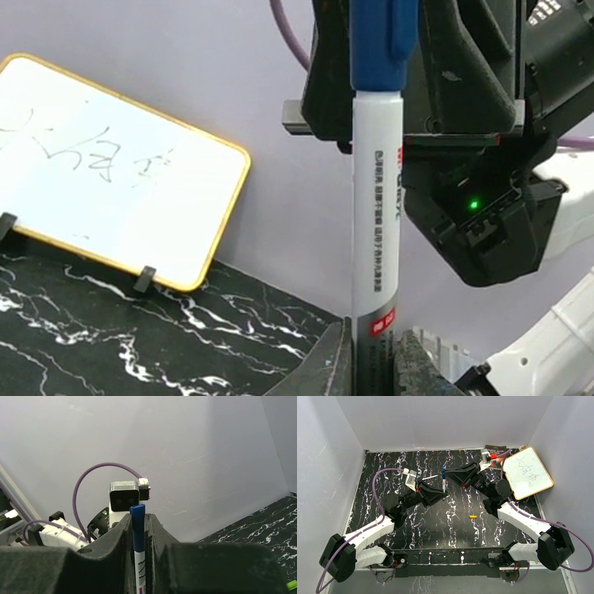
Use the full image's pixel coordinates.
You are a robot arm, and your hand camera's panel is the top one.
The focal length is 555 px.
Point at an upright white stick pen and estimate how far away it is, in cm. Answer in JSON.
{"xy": [376, 219], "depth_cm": 11.5}
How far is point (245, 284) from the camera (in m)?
0.729
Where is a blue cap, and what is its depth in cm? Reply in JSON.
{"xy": [383, 14], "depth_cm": 9.8}
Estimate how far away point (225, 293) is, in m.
0.688
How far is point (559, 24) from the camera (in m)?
0.250
